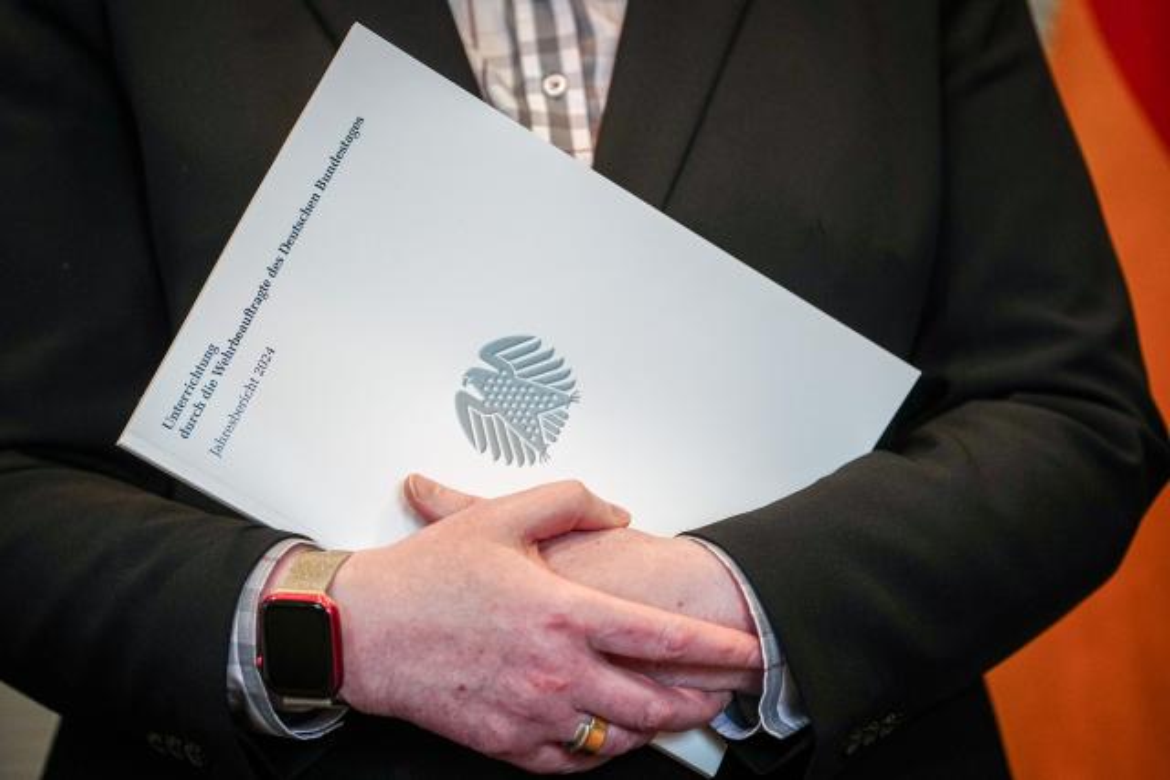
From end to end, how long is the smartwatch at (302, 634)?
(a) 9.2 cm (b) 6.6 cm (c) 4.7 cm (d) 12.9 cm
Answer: b
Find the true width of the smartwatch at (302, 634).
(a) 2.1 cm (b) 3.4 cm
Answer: b
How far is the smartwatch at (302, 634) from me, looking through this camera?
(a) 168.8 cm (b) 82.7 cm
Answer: b
